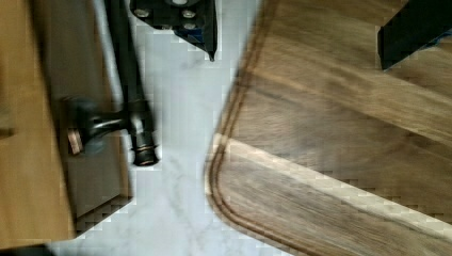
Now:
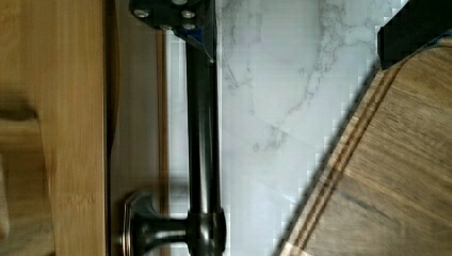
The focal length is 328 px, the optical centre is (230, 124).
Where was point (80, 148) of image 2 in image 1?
[18, 50]
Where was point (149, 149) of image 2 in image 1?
[88, 71]
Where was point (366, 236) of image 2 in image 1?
[276, 120]
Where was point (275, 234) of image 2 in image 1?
[207, 130]
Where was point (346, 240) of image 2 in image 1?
[261, 125]
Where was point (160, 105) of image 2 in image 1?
[96, 38]
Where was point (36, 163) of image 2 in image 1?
out of view
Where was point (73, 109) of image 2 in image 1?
[9, 22]
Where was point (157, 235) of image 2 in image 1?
[97, 124]
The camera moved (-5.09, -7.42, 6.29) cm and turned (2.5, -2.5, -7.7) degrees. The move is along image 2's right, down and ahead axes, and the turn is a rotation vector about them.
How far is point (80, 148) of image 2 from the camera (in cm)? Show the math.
Same point in image 1: (18, 50)
Lens distortion: small
With the camera's turn undone = (18, 50) rotated by (-2.5, 2.5, 7.7) degrees = (50, 41)
Shift in y = 41 - 148 = -107 px
Pixels from centre = 41 - 124 = -83 px
Depth = (focal length * move down - pixels from centre * move ahead) / shift = (328 * (-7.42) - (-83) * 6.29) / (-107) = (-2433.76 - (-522.07)) / (-107) = -1911.69 / (-107) = 17.9 cm
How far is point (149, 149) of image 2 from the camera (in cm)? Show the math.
Same point in image 1: (88, 71)
Lens distortion: small
With the camera's turn undone = (88, 71) rotated by (-2.5, 2.5, 7.7) degrees = (113, 69)
Shift in y = 69 - 149 = -80 px
Pixels from centre = 69 - 124 = -55 px
Depth = (focal length * move down - pixels from centre * move ahead) / shift = (328 * (-7.42) - (-55) * 6.29) / (-80) = (-2433.76 - (-345.95)) / (-80) = -2087.81 / (-80) = 26.1 cm
